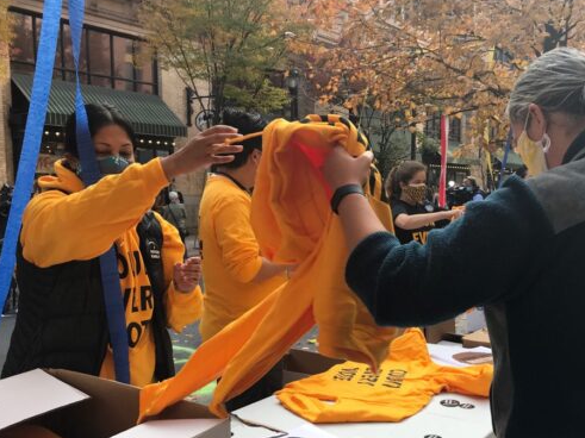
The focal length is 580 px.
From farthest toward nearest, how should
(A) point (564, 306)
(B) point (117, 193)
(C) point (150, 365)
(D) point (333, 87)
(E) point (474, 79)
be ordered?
(D) point (333, 87)
(E) point (474, 79)
(C) point (150, 365)
(B) point (117, 193)
(A) point (564, 306)

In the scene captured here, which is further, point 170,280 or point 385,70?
point 385,70

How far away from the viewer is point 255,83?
16.0 meters

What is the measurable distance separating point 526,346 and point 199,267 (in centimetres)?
144

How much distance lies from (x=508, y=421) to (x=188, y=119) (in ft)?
60.2

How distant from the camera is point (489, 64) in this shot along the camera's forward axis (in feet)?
24.1

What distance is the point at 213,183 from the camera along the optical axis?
2788mm

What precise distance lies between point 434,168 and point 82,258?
28856 mm

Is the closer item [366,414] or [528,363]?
[528,363]

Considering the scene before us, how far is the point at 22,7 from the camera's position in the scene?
15.0m

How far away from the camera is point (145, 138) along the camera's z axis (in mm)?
17436

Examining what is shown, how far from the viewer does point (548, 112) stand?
1273mm

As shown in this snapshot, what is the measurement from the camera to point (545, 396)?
1.10m

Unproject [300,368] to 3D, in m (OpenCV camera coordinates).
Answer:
(0.04, 0.74, 2.89)

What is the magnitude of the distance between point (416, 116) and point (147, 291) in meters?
7.26

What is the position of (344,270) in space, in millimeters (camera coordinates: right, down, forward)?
(110, 108, 1212)

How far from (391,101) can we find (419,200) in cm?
340

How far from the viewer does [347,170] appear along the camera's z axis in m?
1.25

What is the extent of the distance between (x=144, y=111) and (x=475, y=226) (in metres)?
17.2

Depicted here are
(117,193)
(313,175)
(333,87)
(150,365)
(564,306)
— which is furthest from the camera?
(333,87)

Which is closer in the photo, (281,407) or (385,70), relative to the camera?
(281,407)

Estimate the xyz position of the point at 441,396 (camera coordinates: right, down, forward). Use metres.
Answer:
(0.63, 0.75, 2.44)

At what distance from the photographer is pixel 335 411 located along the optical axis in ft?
7.19
